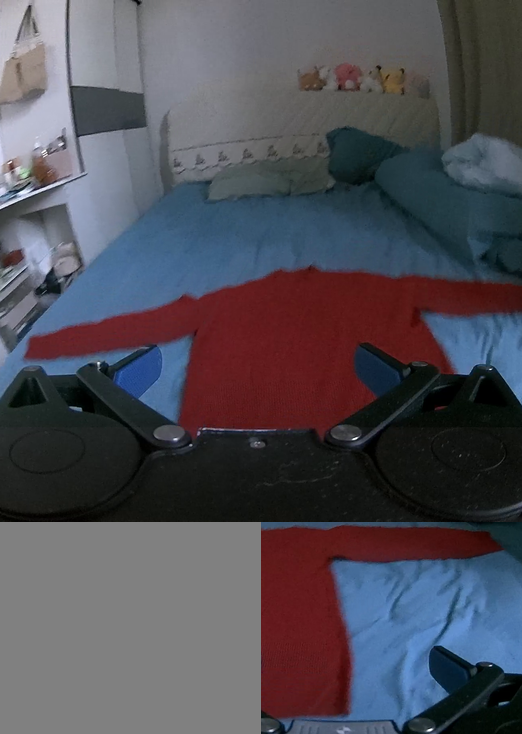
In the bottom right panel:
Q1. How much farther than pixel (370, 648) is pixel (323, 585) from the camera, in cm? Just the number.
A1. 8.4

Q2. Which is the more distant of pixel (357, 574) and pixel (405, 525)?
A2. pixel (405, 525)

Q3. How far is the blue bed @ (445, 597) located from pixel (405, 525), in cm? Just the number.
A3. 27.5

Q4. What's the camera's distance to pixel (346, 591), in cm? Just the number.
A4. 50.7

